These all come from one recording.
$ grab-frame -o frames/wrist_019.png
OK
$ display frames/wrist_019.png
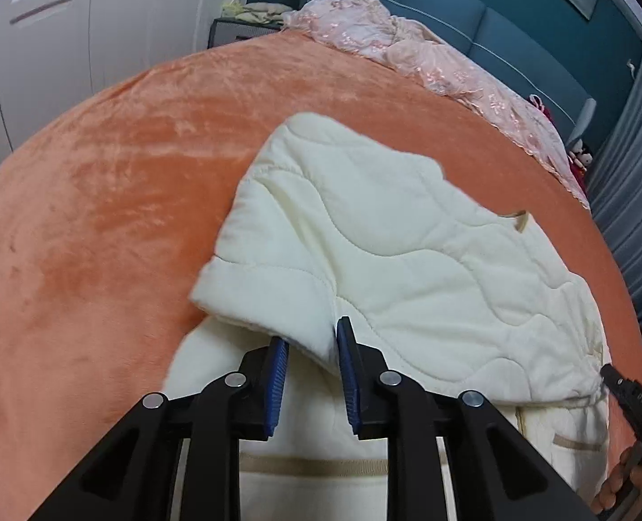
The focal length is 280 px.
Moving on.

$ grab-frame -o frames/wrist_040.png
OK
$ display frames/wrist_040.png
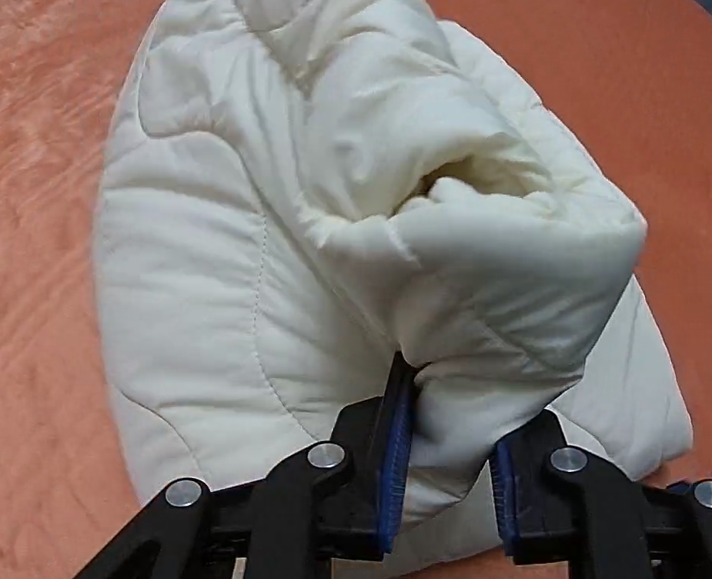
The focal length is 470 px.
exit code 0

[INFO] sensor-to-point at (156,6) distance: 514 mm
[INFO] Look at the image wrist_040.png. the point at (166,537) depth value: 66 mm
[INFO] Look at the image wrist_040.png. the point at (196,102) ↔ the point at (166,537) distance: 148 mm
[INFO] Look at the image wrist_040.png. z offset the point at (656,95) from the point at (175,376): 346 mm
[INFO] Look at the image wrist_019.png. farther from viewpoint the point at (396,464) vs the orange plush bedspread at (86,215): The orange plush bedspread at (86,215)
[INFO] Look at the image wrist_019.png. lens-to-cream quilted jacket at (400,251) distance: 181 mm
